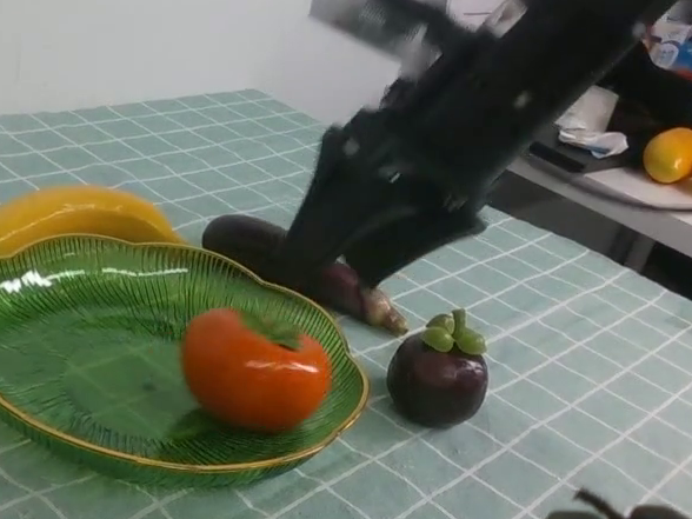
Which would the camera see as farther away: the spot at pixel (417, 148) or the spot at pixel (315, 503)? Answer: The spot at pixel (315, 503).
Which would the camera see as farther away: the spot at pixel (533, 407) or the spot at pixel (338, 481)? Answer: The spot at pixel (533, 407).
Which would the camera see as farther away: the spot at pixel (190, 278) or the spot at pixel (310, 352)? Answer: The spot at pixel (190, 278).
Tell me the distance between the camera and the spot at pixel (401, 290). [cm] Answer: About 90.5 cm.
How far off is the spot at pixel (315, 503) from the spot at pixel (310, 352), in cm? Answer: About 8.7 cm.
